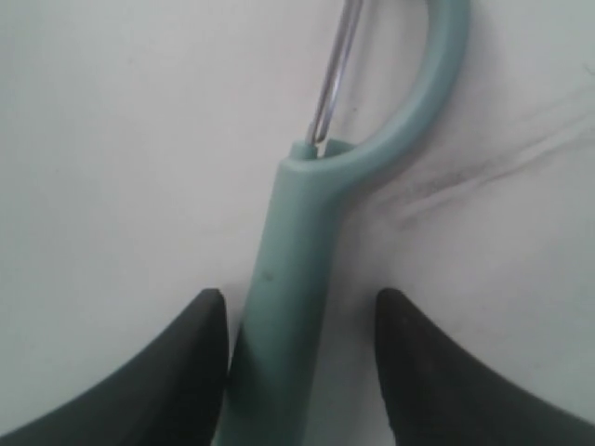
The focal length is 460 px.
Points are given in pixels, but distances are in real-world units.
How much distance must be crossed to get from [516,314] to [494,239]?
0.84 inches

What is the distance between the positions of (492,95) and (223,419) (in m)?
0.101

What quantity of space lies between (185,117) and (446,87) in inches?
2.52

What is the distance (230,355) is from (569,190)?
0.096 meters

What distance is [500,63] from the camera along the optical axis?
10.8cm

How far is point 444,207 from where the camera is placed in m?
0.115

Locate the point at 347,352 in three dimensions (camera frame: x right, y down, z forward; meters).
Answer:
(0.013, 0.040, 0.125)

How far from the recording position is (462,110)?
110 millimetres

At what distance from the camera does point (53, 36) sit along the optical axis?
0.115 meters

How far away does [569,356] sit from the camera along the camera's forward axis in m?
0.121

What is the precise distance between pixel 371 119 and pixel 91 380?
0.108 metres

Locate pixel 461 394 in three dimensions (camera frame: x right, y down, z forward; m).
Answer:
(0.026, 0.030, 0.072)

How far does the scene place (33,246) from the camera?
12.7cm

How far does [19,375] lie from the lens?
0.135 metres

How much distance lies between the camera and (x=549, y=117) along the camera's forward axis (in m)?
0.109

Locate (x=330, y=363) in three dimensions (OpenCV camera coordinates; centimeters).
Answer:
(0.9, 4.4, 12.6)

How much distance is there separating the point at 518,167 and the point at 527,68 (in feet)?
0.076

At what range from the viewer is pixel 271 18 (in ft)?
0.361

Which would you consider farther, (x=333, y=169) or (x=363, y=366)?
(x=363, y=366)
